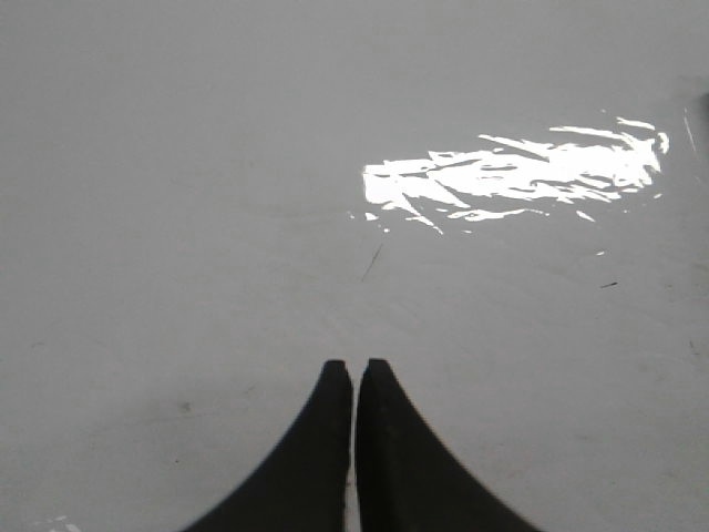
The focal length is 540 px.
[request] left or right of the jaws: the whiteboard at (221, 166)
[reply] Left
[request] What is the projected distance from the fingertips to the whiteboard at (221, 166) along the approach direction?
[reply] 13.4 cm
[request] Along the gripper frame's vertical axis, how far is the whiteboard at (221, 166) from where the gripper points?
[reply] Up 2.1 cm
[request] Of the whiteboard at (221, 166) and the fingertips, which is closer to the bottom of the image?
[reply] The fingertips
